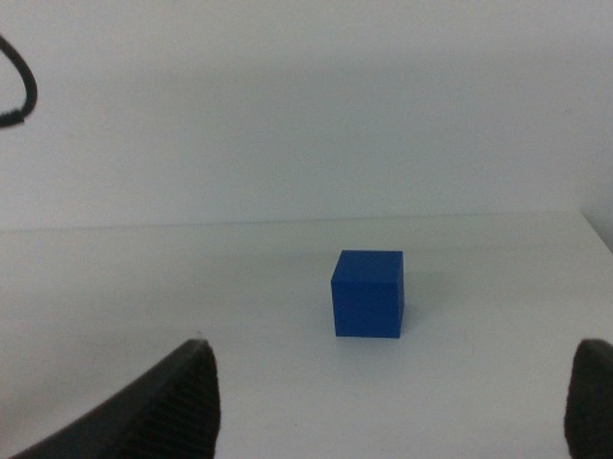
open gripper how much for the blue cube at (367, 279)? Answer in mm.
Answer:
I'd put it at 52mm.
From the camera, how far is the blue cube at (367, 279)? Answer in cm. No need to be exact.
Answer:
Its depth is about 42cm.
